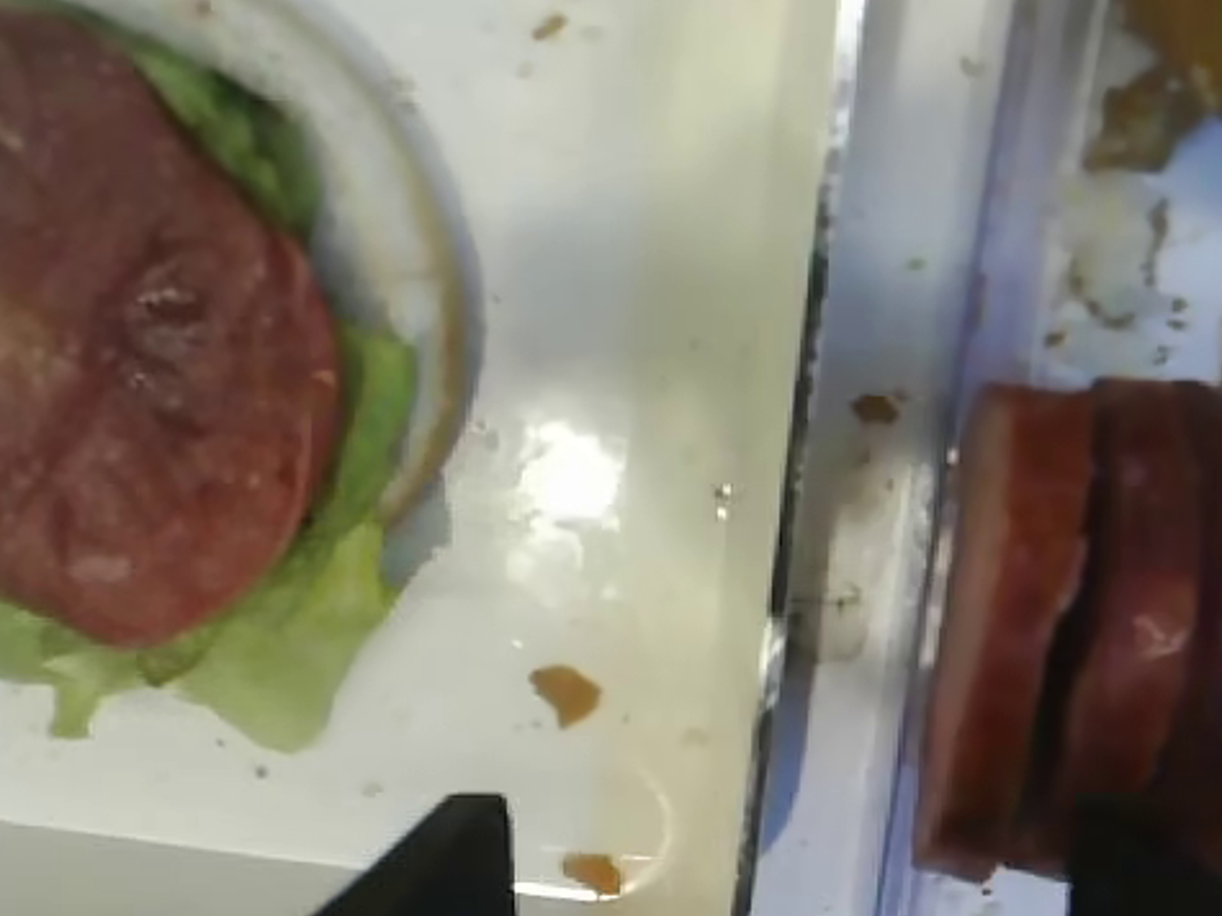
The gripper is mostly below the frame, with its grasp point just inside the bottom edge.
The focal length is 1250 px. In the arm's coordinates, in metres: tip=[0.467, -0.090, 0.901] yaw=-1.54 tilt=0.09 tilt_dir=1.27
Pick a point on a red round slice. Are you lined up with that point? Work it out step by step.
Red round slice: pixel (150, 335)
Where the gripper would land: (834, 572)
Error right in the image ≈ -0.086 m
Error up in the image ≈ 0.041 m
Image right, in the arm's axes = (cos(yaw), sin(yaw)) = (cos(-1.54), sin(-1.54)) = (0.031, -1.000)
Image up, in the arm's axes = (-sin(yaw), cos(yaw)) = (1.000, 0.031)
Move = error right × image right + error up × image up = -0.086 × (0.031, -1.000) + 0.041 × (1.000, 0.031) = (0.038, 0.087) m
Target = tip + move = (0.467, -0.090) + (0.038, 0.087) = (0.505, -0.003) m
Distance to move = √(0.038² + 0.087²) = 0.095 m
Lined up (within 0.02 m)? 0.095 ≥ 0.02, so no
